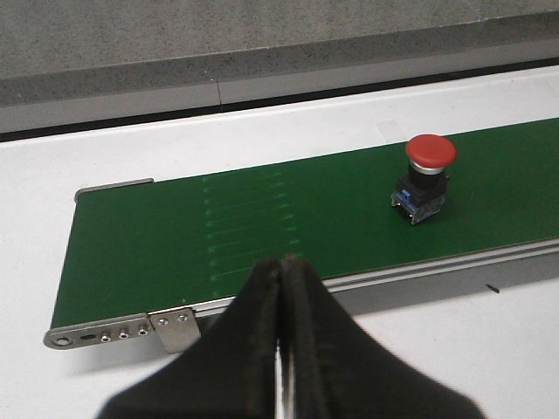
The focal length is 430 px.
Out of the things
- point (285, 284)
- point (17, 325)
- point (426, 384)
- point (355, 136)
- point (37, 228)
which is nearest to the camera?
point (426, 384)

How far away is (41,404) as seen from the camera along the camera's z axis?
360mm

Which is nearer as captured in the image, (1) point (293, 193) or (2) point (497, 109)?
(1) point (293, 193)

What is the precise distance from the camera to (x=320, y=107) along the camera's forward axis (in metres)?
0.63

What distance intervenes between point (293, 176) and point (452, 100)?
1.066 ft

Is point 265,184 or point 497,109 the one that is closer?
point 265,184

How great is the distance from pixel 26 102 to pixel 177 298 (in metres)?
0.40

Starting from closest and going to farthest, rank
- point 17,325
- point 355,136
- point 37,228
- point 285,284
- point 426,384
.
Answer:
1. point 426,384
2. point 285,284
3. point 17,325
4. point 37,228
5. point 355,136

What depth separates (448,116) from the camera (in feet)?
1.97

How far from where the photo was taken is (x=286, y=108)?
2.078 feet

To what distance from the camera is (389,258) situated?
0.36 metres

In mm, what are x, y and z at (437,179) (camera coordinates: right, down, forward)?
(131, -9, 359)

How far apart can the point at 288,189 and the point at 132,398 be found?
1.199 feet

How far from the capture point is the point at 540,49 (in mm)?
647

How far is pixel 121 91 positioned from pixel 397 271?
43.5 centimetres

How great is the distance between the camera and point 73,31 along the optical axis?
1.964 ft

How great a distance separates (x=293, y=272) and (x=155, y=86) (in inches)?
21.11

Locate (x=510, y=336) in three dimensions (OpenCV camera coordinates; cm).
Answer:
(20.2, 12.9, 37.9)

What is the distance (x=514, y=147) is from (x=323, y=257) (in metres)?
0.24

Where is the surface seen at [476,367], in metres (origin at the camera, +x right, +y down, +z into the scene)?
(0.165, 0.149, 0.363)

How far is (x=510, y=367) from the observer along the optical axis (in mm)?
361

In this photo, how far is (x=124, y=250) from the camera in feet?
1.25

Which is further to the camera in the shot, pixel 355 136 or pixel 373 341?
pixel 355 136
